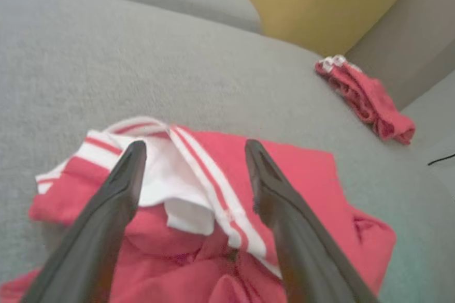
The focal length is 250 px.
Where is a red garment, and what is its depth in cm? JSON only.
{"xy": [360, 88], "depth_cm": 38.5}
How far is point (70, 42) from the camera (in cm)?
21.8
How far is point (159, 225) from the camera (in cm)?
12.5
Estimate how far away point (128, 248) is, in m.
0.129
